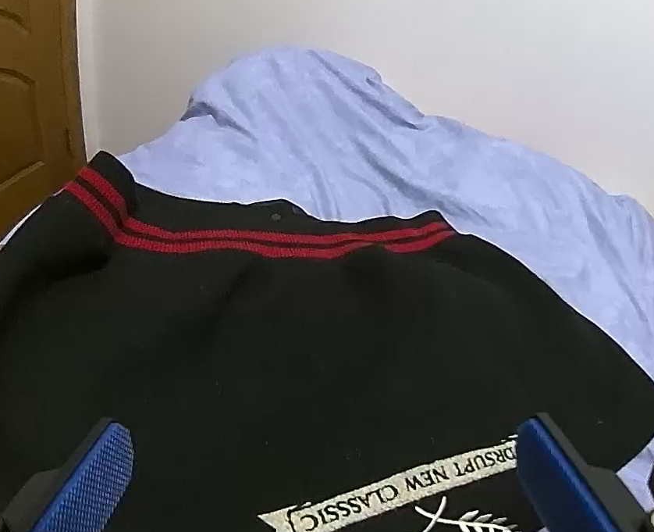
Can you tell how far point x=531, y=380 is from the camera? Answer in m. A rough figure will do. Answer: 0.35m
whats closer to the camera point x=70, y=70 or point x=293, y=461 Answer: Point x=293, y=461
Estimate how far point x=167, y=49 lies from point x=318, y=469 in the physical scene. Answer in m. A rough figure will do. Answer: 1.31m
Find which of point x=47, y=429 and point x=406, y=340 lies farther from the camera. Answer: Point x=406, y=340
